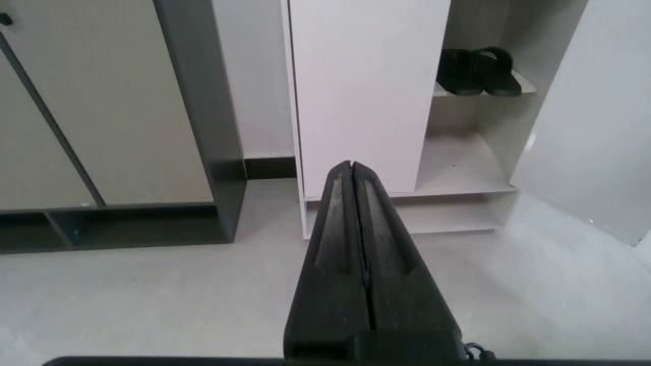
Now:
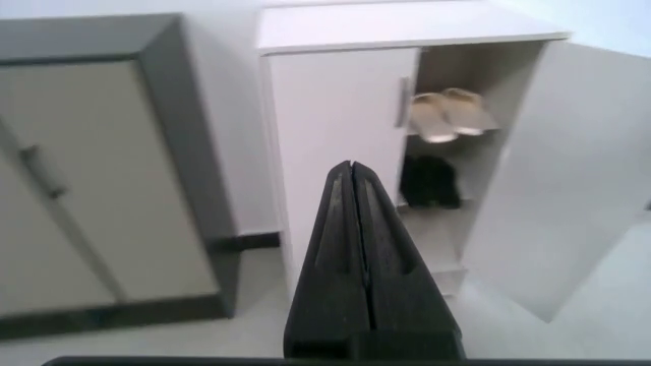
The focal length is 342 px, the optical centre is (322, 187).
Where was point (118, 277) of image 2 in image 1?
[96, 167]
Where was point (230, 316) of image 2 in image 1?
[230, 241]
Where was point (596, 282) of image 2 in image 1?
out of view
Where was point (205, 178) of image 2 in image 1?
[203, 51]
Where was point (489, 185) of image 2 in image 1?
[562, 50]
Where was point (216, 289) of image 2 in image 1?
[212, 195]
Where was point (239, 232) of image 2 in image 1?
[246, 156]
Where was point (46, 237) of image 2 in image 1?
[3, 95]
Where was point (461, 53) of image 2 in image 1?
out of view
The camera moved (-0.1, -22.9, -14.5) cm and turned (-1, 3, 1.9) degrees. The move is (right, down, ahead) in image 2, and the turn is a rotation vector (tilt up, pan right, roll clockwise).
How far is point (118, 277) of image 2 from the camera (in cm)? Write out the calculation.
Match in image 1: (96, 167)
Lens distortion: small
With the camera's turn undone = (96, 167) rotated by (1, -3, -1.9) degrees = (68, 168)
Parallax in y = 168 - 277 = -109 px
Pixels from centre = 168 - 187 = -19 px
Depth = (focal length · move down - pixels from centre · move ahead) / parallax = (342 · (-22.9) - (-19) · (-14.5)) / (-109) = (-7831.8 - 275.5) / (-109) = -8107.3 / (-109) = 74.4 cm
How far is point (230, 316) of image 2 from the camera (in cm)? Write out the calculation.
Match in image 1: (230, 241)
Lens distortion: small
With the camera's turn undone = (230, 241) rotated by (1, -3, -1.9) degrees = (213, 239)
Parallax in y = 239 - 316 = -77 px
Pixels from centre = 239 - 187 = 52 px
Depth = (focal length · move down - pixels from centre · move ahead) / parallax = (342 · (-22.9) - 52 · (-14.5)) / (-77) = (-7831.8 - (-754)) / (-77) = -7077.8 / (-77) = 91.9 cm
